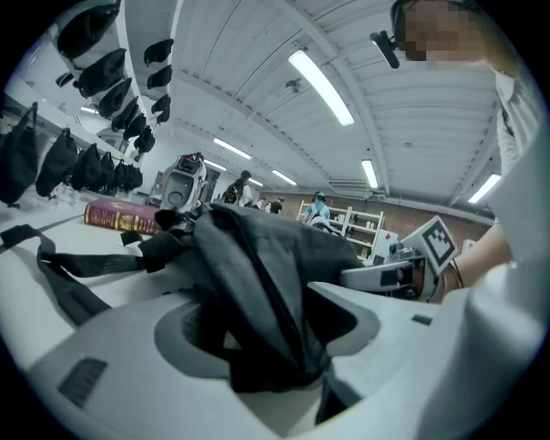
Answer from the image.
sensor-to-point at (352, 233) distance	3.65 m.
sensor-to-point at (179, 168) distance	1.29 m.
sensor-to-point at (200, 109) distance	2.34 m.
sensor-to-point at (265, 117) distance	2.35 m.
sensor-to-point at (157, 181) distance	3.56 m.
sensor-to-point at (314, 151) distance	3.09 m.
sensor-to-point at (313, 158) distance	3.43 m.
